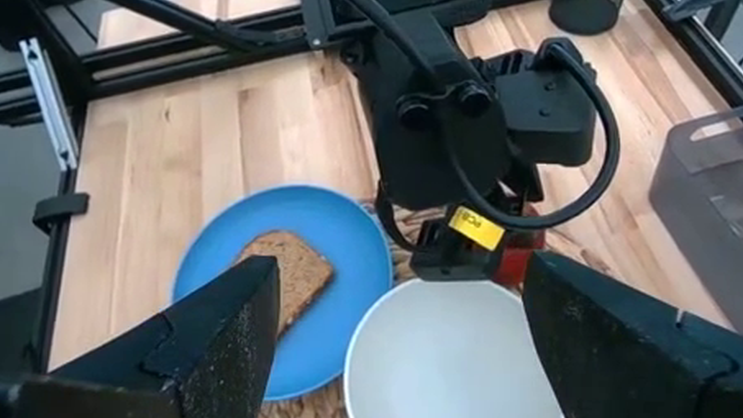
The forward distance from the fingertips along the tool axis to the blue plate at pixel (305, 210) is 38 centimetres.
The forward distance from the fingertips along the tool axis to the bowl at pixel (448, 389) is 22 centimetres.
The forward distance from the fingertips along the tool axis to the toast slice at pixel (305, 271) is 33 centimetres.
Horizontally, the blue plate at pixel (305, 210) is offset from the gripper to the left.
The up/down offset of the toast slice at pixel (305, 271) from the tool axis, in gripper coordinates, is 20 centimetres down.
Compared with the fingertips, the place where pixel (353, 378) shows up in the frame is lower.
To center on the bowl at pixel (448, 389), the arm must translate right.
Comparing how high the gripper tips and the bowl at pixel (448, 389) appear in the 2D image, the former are higher.
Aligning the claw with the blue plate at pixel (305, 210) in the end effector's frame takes 6 centimetres to the left and 16 centimetres down.
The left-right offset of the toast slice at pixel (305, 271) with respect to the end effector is 6 centimetres to the left.
